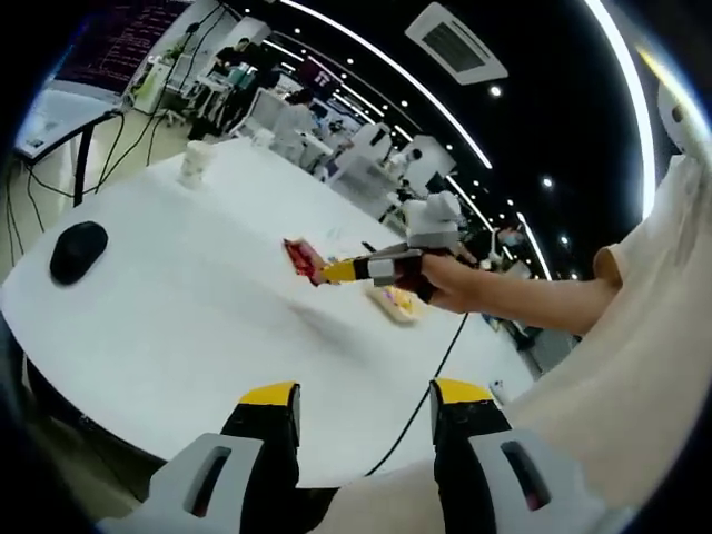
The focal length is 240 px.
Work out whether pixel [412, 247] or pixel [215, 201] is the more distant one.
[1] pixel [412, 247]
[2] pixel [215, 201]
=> 2
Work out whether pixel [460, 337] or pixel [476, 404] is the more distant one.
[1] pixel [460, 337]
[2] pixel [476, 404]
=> 1
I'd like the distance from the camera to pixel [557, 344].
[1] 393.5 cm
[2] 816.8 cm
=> 1
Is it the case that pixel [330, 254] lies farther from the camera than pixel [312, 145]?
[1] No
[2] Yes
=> 1
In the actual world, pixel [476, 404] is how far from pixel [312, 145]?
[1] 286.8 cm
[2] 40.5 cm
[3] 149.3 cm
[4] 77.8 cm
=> 1
